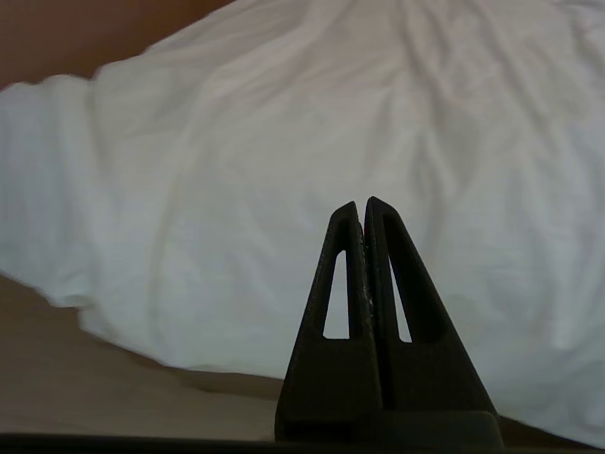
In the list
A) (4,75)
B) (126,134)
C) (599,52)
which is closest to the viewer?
(126,134)

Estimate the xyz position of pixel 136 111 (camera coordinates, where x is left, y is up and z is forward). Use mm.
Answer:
(230, 161, 584)

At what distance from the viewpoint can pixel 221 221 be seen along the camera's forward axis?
490 mm

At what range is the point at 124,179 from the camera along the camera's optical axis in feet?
1.60

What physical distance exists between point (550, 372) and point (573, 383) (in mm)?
29

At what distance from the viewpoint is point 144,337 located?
19.57 inches

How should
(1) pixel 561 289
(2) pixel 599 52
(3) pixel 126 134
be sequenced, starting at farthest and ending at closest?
(2) pixel 599 52, (3) pixel 126 134, (1) pixel 561 289

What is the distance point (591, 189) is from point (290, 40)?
2.126 feet

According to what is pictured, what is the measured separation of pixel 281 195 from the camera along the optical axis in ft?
1.62

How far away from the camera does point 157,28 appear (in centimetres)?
221.0

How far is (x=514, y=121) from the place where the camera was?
1.743 ft

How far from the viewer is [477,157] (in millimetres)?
482

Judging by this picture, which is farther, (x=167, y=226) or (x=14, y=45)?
(x=14, y=45)

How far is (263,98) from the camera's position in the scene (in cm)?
61.6

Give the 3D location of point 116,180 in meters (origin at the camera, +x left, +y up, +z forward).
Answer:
(0.214, 0.053, 0.484)

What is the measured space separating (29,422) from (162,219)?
78.6cm

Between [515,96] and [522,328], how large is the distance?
37.2 cm

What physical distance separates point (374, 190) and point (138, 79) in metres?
0.43

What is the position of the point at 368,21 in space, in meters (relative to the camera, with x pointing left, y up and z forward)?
(-0.167, 0.519, 1.026)

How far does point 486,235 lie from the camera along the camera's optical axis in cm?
42.5

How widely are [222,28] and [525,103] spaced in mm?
735

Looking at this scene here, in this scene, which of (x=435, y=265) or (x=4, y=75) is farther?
(x=4, y=75)

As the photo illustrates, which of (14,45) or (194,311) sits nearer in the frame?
(194,311)
